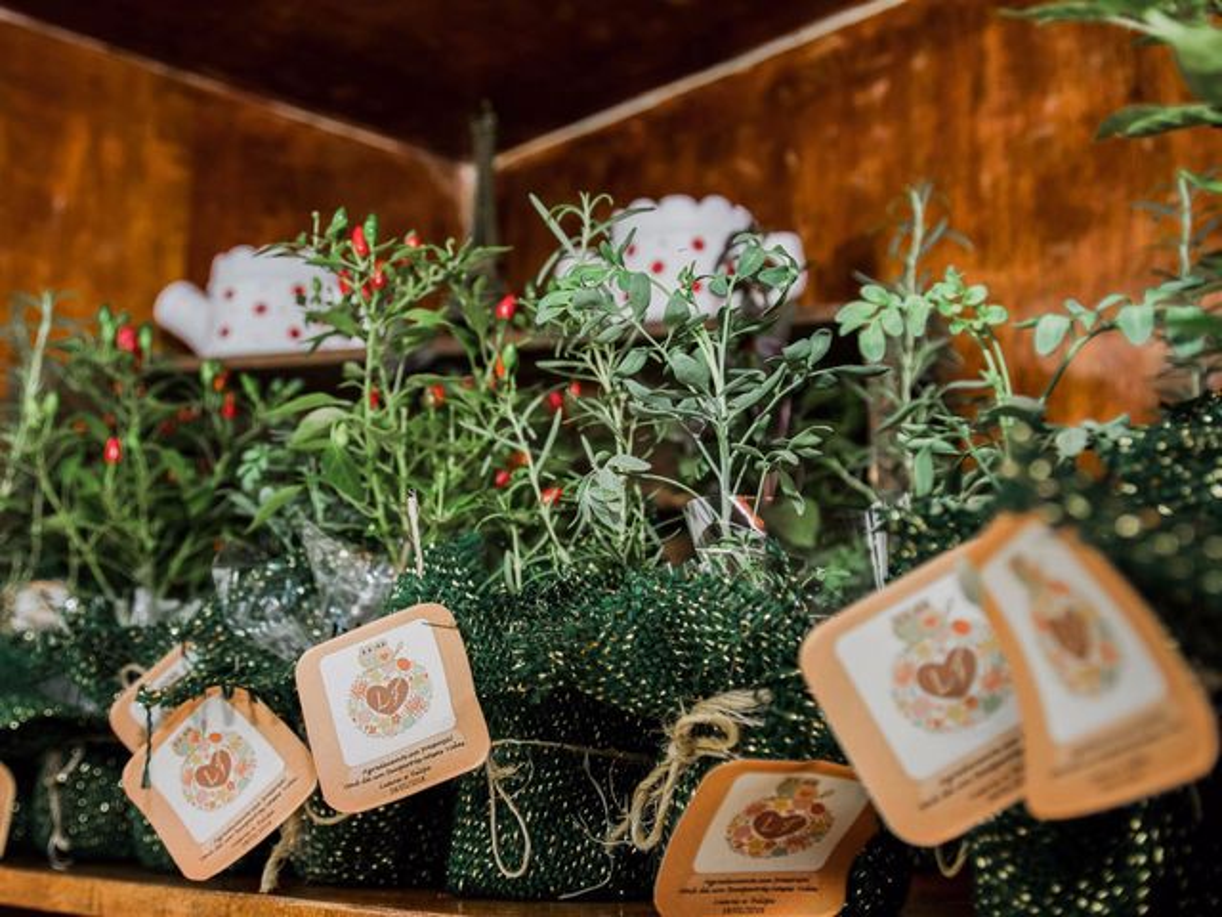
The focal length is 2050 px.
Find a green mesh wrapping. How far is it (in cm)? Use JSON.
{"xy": [539, 772], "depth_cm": 63.7}
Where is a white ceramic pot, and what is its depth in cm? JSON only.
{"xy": [247, 306], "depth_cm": 90.0}
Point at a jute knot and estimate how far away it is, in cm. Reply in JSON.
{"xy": [682, 755], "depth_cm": 58.9}
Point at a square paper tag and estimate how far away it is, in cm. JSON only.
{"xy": [1091, 673], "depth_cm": 45.8}
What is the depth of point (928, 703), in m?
0.50
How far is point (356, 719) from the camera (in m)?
0.62
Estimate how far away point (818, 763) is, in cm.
55.8
